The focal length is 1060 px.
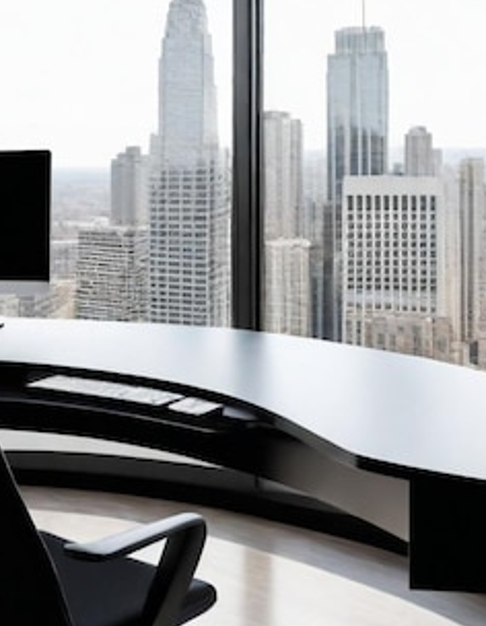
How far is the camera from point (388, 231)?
3697 millimetres

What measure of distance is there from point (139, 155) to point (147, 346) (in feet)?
5.62

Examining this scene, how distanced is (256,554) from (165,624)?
1779mm

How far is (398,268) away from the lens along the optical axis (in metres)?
3.66

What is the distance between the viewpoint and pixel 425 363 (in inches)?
102

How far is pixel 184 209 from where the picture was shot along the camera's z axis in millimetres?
4328

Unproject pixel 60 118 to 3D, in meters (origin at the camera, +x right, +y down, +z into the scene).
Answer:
(-0.77, -0.82, 4.45)

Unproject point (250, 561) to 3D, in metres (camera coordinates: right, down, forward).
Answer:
(0.02, 0.81, 3.46)

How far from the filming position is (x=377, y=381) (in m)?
2.34

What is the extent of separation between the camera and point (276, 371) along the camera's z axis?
2.47 meters

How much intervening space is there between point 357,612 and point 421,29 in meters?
1.88

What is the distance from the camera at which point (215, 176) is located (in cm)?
425

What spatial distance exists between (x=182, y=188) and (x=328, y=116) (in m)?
0.75

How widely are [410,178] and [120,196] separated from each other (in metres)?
1.36

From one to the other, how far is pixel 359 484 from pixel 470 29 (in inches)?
72.6

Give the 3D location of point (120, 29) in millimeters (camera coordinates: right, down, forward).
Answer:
(-505, -1165, 4374)

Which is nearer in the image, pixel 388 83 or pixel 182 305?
pixel 388 83

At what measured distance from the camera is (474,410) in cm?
205

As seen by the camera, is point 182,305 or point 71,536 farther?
point 182,305

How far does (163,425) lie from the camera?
7.94 feet
